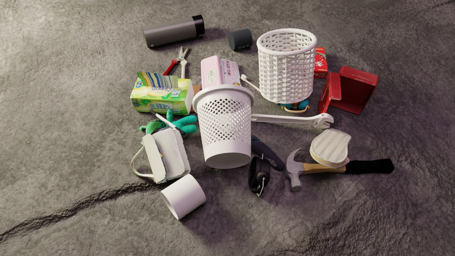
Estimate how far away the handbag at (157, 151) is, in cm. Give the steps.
Edges: (130, 167), (185, 150)
Actual size across the view ≈ 16.8 cm
Size in pixels = √((185 - 130)² + (167 - 150)²) = 58 px
Focal length ≈ 330 px
Distance from the camera = focal length · actual size / size in pixels = 330 · 16.8 / 58 = 95.6 cm
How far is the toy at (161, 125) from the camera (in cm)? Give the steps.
Edges: (141, 126), (194, 132)
Actual size across the view ≈ 17.1 cm
Size in pixels = √((194 - 141)² + (132 - 126)²) = 53 px
Distance from the camera = focal length · actual size / size in pixels = 330 · 17.1 / 53 = 106.5 cm
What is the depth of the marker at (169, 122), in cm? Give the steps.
Edges: (149, 109), (184, 134)
Actual size across the view ≈ 13.4 cm
Size in pixels = √((184 - 149)² + (134 - 109)²) = 43 px
Distance from the camera = focal length · actual size / size in pixels = 330 · 13.4 / 43 = 102.8 cm
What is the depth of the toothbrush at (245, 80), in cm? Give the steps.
Edges: (241, 74), (276, 104)
Actual size across the view ≈ 16.5 cm
Size in pixels = √((276 - 241)² + (104 - 74)²) = 46 px
Distance from the camera = focal length · actual size / size in pixels = 330 · 16.5 / 46 = 118.4 cm
